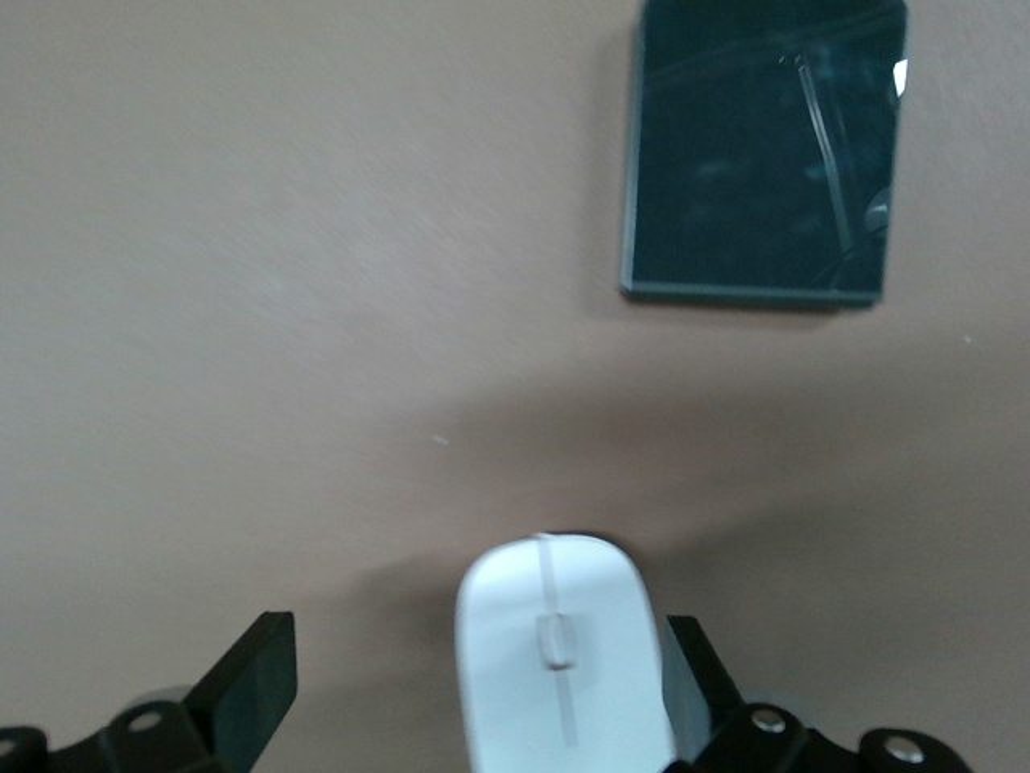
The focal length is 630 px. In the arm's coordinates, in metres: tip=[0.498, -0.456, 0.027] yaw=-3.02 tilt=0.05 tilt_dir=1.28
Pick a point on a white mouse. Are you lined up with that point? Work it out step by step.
White mouse: pixel (559, 661)
Spot straight below the gripper: (487, 591)
Error right in the picture ≈ 0.021 m
Error up in the picture ≈ -0.019 m
Picture right, in the arm's axes = (cos(yaw), sin(yaw)) = (cos(-3.02), sin(-3.02)) = (-0.993, -0.121)
Picture up, in the arm's axes = (-sin(yaw), cos(yaw)) = (0.121, -0.993)
Move = error right · picture right + error up · picture up = 0.021 · (-0.993, -0.121) + (-0.019) · (0.121, -0.993) = (-0.023, 0.016) m
Goal = tip + move = (0.498, -0.456) + (-0.023, 0.016) = (0.475, -0.440) m
Distance to move = √((-0.023)² + 0.016²) = 0.028 m
Lined up (within 0.02 m)? 0.028 ≥ 0.02, so no
